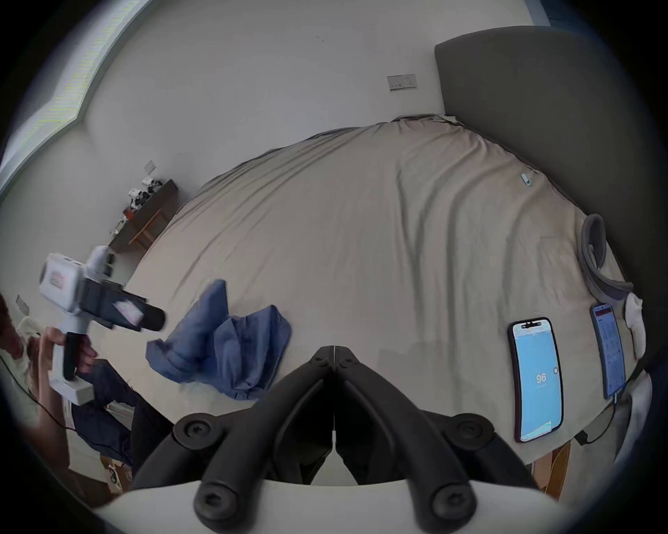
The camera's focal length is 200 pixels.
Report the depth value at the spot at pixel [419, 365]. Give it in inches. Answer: Close to 8.1 inches.
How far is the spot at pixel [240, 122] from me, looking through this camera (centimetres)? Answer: Depth: 103.1 centimetres.
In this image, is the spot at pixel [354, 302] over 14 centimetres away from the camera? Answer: yes
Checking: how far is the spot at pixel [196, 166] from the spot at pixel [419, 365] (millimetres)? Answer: 1909 millimetres
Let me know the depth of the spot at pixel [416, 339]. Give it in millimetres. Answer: I'd estimate 229 millimetres.
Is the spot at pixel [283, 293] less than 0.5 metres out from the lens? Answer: yes
